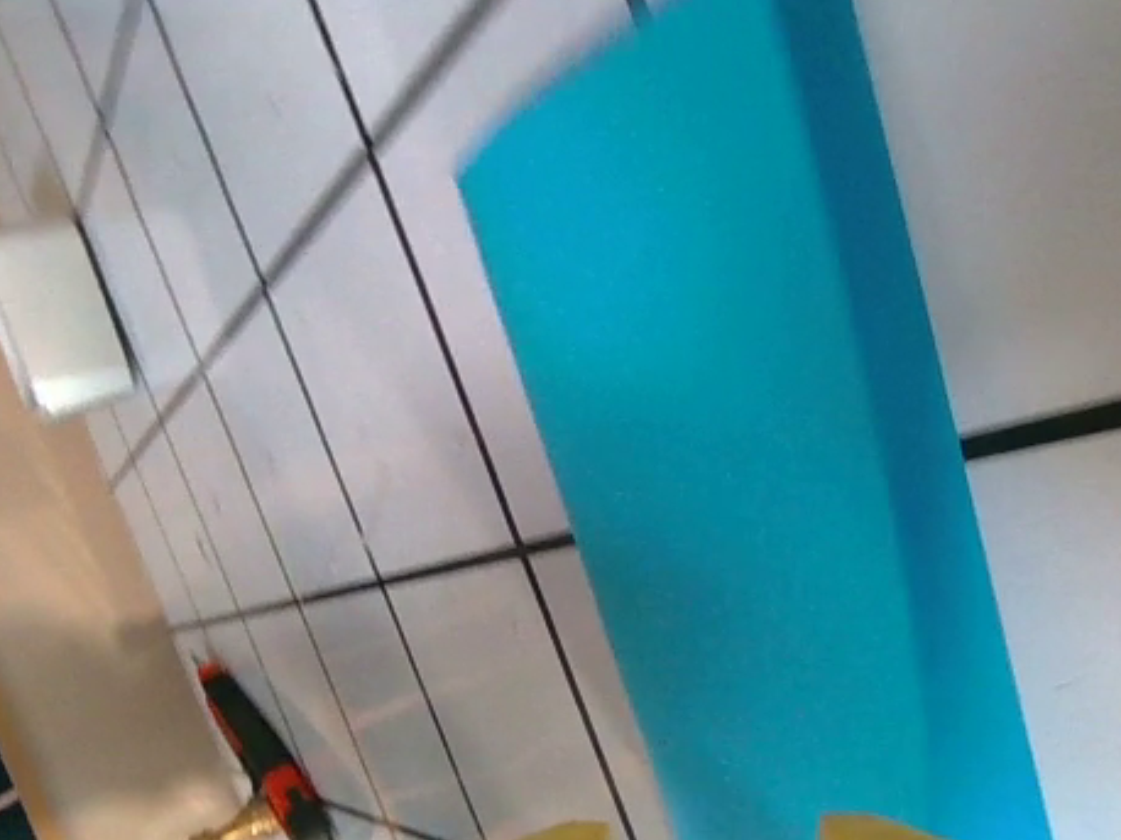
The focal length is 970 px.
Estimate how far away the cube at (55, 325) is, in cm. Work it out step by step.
True span ≈ 8.4 cm
Edges: (19, 228), (87, 407)
Span in the image = sqrt((87 - 19)^2 + (407 - 228)^2) = 191 px
Depth = focal length * true span / span in the image = 970 * 8.4 / 191 = 42.7 cm
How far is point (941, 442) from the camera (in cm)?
13.2
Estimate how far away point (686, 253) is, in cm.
14.8
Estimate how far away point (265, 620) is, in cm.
44.1
